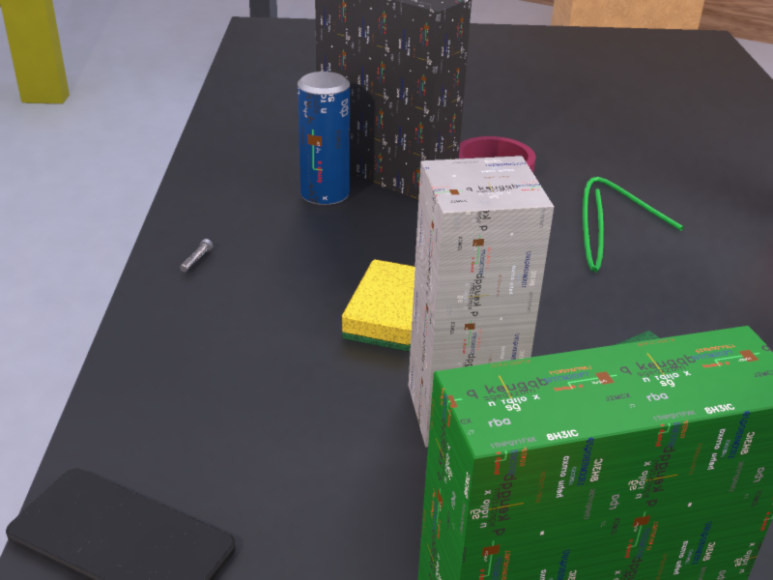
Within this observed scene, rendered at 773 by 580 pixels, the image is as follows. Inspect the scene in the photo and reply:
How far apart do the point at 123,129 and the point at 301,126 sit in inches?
83.23

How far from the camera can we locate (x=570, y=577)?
44.9 cm

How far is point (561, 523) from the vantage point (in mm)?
422

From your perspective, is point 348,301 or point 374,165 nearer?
point 348,301

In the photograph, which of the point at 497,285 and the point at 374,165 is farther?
the point at 374,165

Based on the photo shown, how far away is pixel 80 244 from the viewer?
2.31 meters

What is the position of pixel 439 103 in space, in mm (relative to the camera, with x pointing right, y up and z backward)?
(54, 191, -929)

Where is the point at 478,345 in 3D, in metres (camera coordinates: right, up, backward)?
(0.064, -0.039, -0.631)

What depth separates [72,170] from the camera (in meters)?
2.64

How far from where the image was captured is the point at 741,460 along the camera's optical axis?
1.412ft

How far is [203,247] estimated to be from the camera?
0.88 metres

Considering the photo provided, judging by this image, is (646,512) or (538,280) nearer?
(646,512)

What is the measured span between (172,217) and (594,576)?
0.63m

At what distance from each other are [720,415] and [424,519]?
0.16 meters

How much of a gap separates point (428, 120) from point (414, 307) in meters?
0.31

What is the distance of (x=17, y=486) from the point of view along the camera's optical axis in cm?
163.8

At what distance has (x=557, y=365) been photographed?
0.43 m
